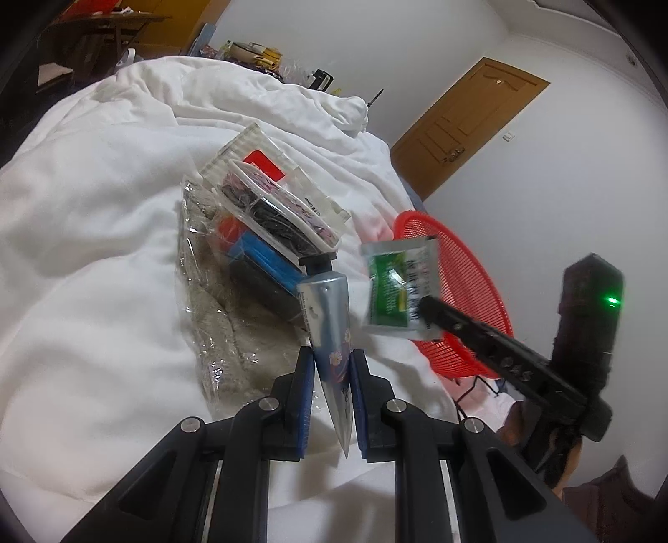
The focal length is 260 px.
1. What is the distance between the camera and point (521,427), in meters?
0.127 meters
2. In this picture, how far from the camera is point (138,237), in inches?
5.8 inches
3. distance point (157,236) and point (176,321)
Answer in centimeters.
7.5 centimeters
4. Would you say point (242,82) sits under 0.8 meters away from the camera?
yes
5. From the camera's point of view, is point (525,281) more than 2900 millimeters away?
no
